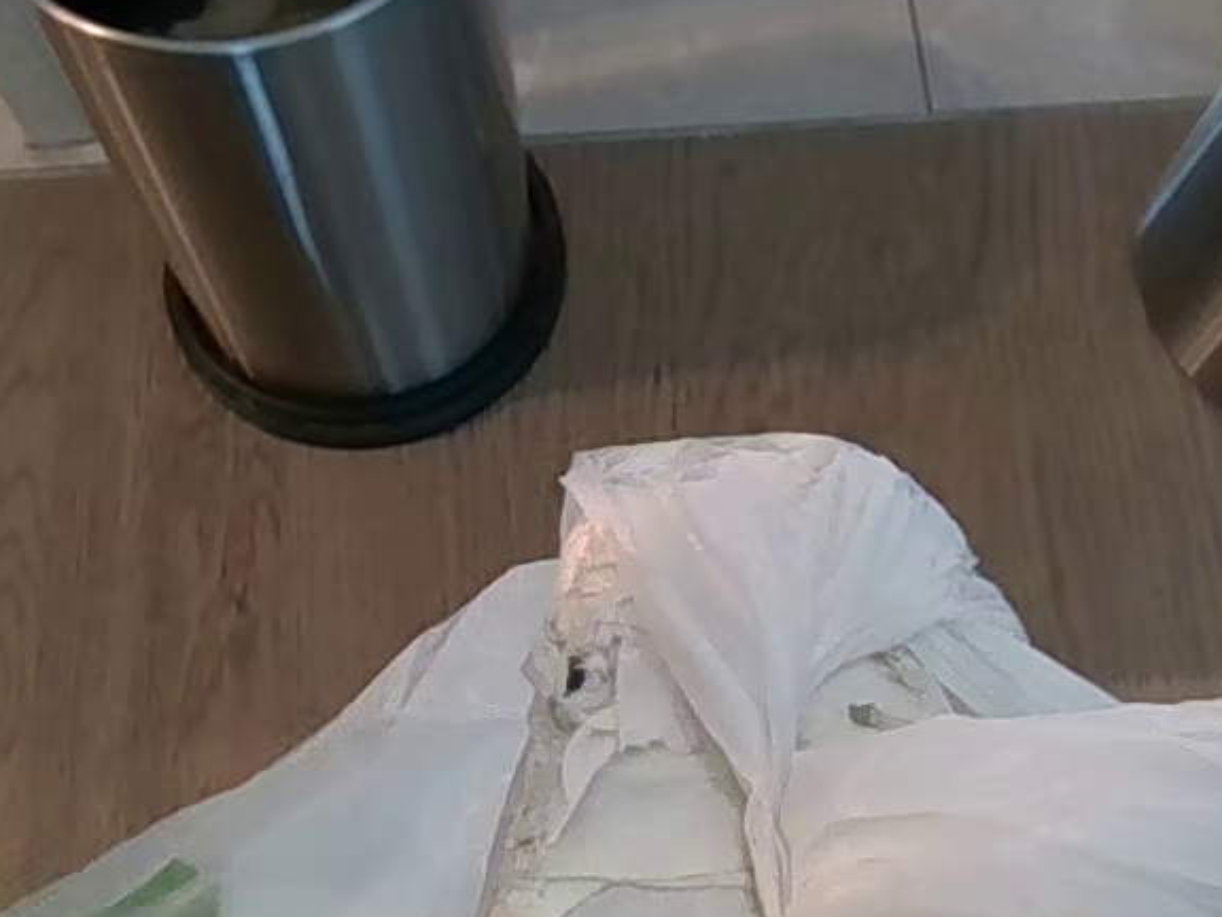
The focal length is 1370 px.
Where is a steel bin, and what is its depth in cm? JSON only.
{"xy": [266, 94], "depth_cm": 50.7}
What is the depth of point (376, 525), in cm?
74.6
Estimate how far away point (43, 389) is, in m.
0.776
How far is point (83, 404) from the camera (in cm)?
77.3
